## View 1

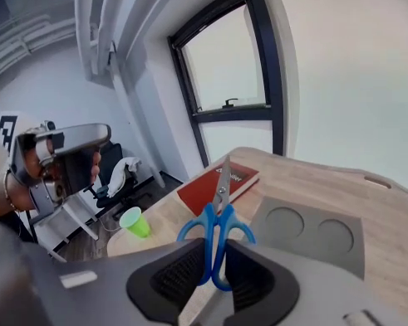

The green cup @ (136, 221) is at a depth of 0.3 m.
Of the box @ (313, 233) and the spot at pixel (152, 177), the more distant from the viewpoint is the spot at pixel (152, 177).
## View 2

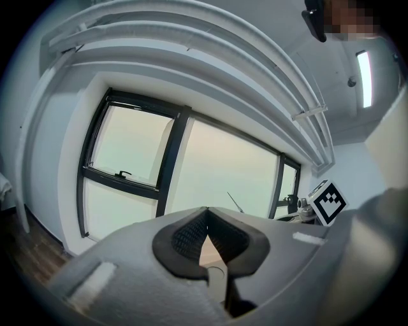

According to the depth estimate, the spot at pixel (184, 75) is 0.6 m from the camera.
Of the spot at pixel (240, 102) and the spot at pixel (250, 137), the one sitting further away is the spot at pixel (250, 137).
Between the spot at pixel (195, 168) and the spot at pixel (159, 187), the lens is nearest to the spot at pixel (159, 187).
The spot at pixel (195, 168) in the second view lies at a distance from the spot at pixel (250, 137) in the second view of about 0.8 m.
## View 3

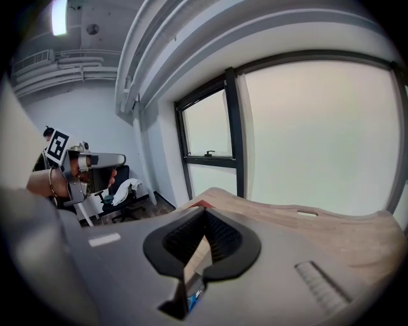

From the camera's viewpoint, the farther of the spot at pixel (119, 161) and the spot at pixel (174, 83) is the spot at pixel (174, 83).
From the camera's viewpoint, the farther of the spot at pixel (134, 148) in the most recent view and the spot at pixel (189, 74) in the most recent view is the spot at pixel (134, 148) in the most recent view.
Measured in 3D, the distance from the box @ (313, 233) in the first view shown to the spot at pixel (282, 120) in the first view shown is 0.7 m.
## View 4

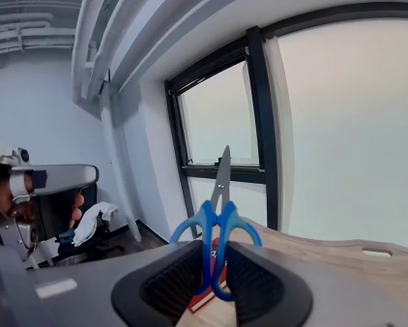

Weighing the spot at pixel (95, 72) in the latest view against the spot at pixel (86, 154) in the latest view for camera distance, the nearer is the spot at pixel (95, 72) in the latest view.
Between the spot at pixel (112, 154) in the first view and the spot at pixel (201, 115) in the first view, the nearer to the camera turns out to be the spot at pixel (201, 115) in the first view.
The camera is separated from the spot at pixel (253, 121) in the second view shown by 0.9 m.
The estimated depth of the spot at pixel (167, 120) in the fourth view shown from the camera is 1.3 m.
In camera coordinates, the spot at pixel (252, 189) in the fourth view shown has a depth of 1.0 m.
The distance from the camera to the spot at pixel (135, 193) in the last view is 2.0 m.
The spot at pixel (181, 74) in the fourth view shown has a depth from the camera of 1.2 m.
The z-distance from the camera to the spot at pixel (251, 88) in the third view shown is 0.7 m.
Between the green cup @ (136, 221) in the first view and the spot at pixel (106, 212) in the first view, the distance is 2.2 m.
